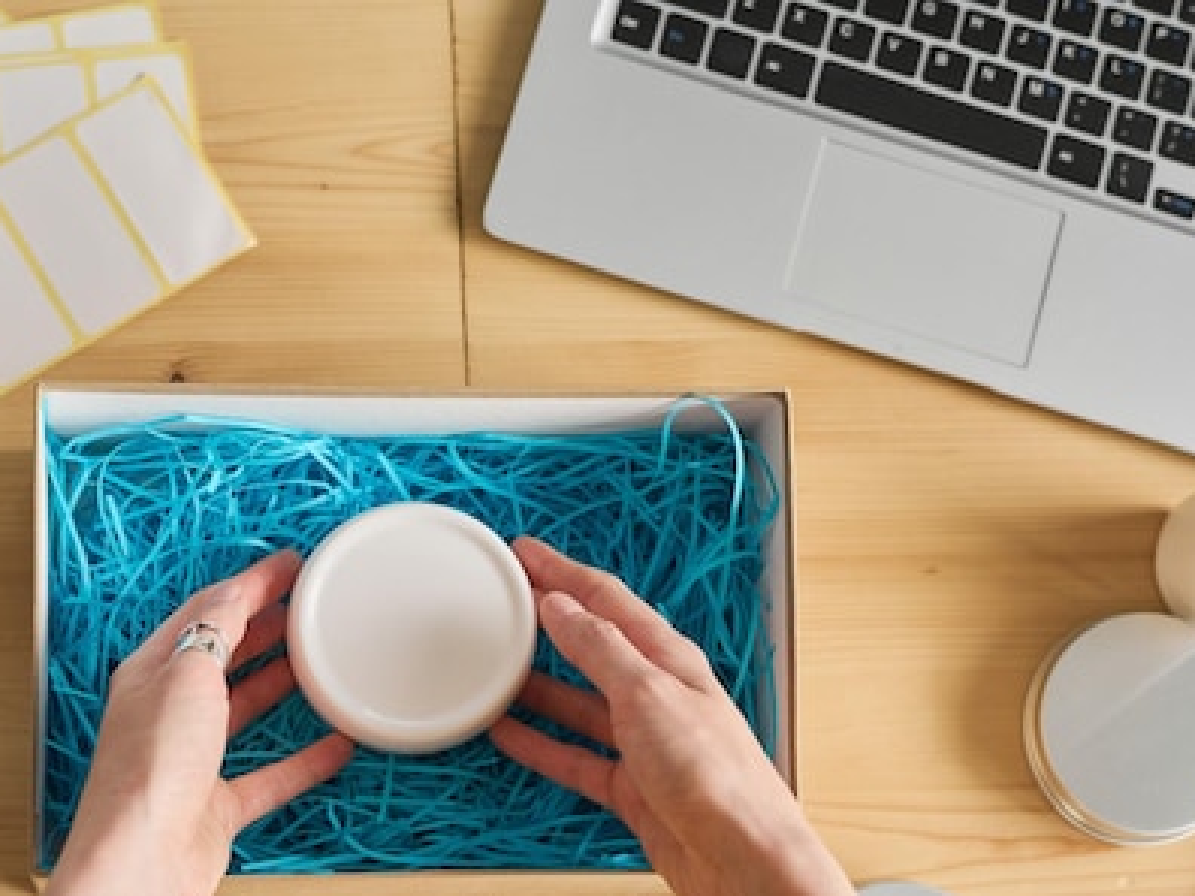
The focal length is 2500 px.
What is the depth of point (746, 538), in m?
0.957
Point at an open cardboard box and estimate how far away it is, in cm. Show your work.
Pixel: (420, 420)
Endpoints: (40, 469), (789, 481)
Size in pixels = √((789 - 40)² + (481 - 469)²) = 749 px
Actual size ≈ 28.3 cm
Distance from the camera = focal length × actual size / size in pixels = 2500 × 28.3 / 749 = 94.5 cm
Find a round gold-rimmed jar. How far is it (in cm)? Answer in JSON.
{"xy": [1139, 728], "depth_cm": 96.3}
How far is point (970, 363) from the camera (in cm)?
98.5
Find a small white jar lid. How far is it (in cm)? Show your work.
Pixel: (411, 629)
Endpoints: (339, 728), (484, 526)
Size in pixels = √((484 - 339)² + (728 - 526)²) = 249 px
Actual size ≈ 9.1 cm
Distance from the camera = focal length × actual size / size in pixels = 2500 × 9.1 / 249 = 91.4 cm
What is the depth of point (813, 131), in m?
0.987
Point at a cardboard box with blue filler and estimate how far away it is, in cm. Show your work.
Pixel: (342, 466)
Endpoints: (40, 586), (789, 568)
Size in pixels = √((789 - 40)² + (586 - 568)²) = 749 px
Actual size ≈ 28.6 cm
Distance from the camera = focal length × actual size / size in pixels = 2500 × 28.6 / 749 = 95.5 cm
